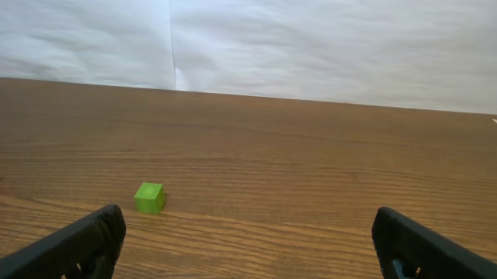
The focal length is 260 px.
Compute the distance between the fingertips and the green cube at <149, 197>.
Answer:
0.235 metres.
